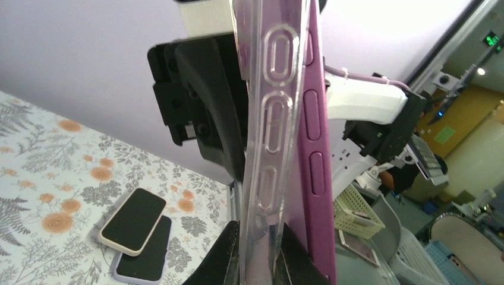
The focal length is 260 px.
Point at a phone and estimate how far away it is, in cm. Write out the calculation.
Pixel: (126, 231)
Opposite edges: (115, 211), (153, 231)
Size in pixels = sqrt((153 - 115)**2 + (231 - 211)**2) = 43 px
Real size ~ 7.6 cm
Distance = focal length * real size / size in pixels = 260 * 7.6 / 43 = 46.0 cm
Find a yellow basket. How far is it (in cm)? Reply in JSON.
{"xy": [362, 227], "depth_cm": 91.1}
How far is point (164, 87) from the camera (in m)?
0.141
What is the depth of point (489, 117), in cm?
364.4
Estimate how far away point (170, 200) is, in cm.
59.3
